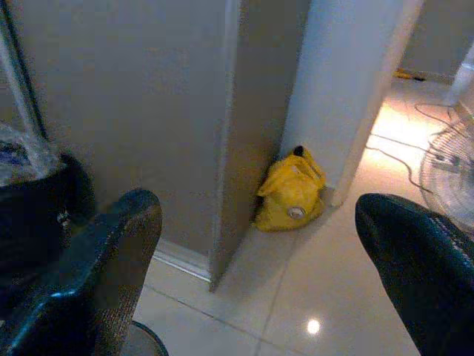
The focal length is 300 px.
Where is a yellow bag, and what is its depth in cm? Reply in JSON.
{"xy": [290, 190], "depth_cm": 100.4}
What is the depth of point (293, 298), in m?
0.900
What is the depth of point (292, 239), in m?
1.097
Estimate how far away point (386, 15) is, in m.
0.862
